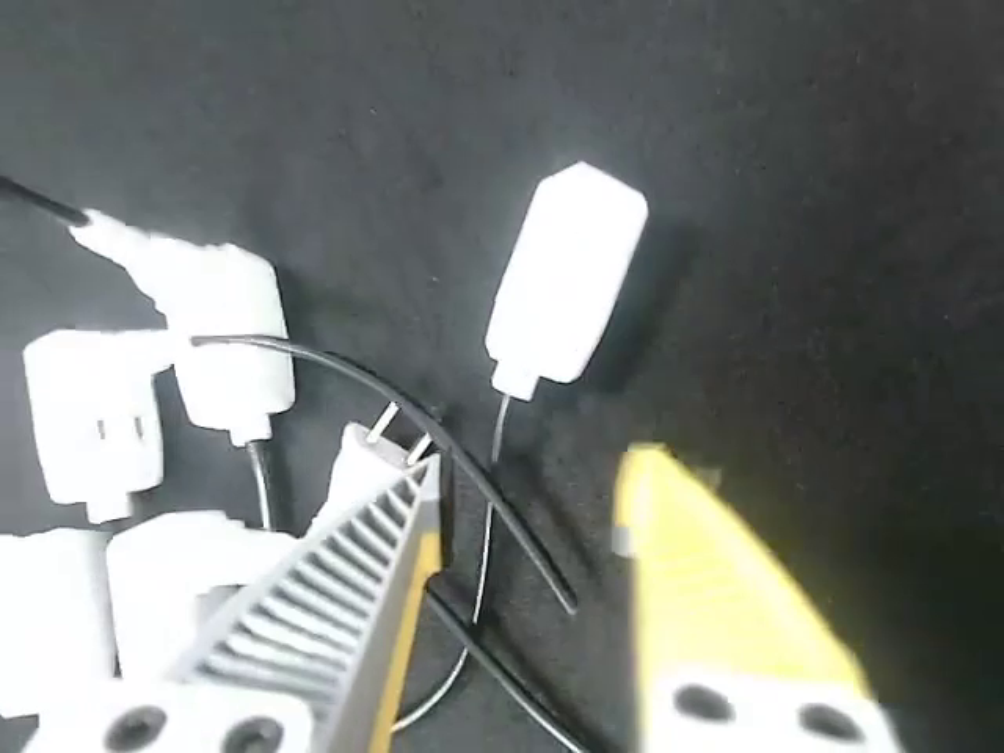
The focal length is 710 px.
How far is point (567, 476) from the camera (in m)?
0.190
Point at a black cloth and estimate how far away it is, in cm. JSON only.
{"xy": [807, 341], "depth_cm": 17.9}
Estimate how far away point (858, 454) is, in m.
0.171
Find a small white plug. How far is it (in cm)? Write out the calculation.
Location: (96, 416)
Opposite edges: (97, 523), (100, 331)
Span in the image = sqrt((100 - 97)^2 + (523 - 331)^2) = 192 px
Actual span ≈ 5.9 cm
Distance = focal length * actual span / span in the image = 710 * 5.9 / 192 = 21.8 cm
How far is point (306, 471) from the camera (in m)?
0.213
